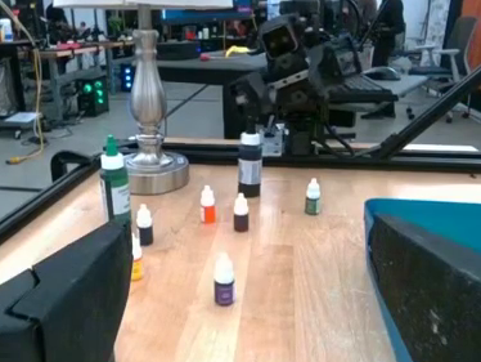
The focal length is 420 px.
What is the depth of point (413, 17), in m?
4.65
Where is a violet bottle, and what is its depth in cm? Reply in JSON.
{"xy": [223, 281], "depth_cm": 38.3}
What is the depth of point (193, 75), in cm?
120.4
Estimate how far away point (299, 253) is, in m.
0.47
